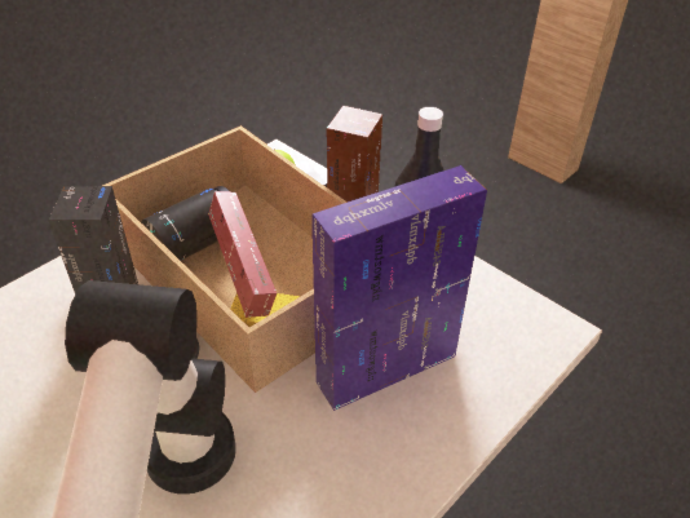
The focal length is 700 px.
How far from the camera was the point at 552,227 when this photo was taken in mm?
2265

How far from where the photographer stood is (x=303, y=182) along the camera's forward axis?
109.7 cm

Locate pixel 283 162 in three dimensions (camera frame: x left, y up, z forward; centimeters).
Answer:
(9.7, 15.3, 111.4)

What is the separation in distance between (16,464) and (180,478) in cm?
21.5

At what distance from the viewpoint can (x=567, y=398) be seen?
1781mm

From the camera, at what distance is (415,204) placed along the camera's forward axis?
0.76 metres

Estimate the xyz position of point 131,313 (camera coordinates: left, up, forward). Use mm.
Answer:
(182, -46, 601)

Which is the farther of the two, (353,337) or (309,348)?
(309,348)

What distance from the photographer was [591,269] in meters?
2.13

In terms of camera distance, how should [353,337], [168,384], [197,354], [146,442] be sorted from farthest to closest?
[197,354]
[353,337]
[168,384]
[146,442]

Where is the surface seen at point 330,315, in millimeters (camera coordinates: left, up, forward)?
(17, -65, 800)

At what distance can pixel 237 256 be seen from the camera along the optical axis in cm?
97.7

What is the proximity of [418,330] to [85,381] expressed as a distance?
1.413ft

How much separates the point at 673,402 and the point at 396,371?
1.17 meters

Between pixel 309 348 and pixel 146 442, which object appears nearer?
pixel 146 442

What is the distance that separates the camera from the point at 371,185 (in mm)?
1131

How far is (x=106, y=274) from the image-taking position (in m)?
0.92

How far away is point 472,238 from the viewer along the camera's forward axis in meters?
0.82

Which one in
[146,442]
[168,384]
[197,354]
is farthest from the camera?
[197,354]

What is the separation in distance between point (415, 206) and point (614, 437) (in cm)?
121.1

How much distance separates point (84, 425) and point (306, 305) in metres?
0.39

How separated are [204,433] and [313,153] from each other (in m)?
1.89
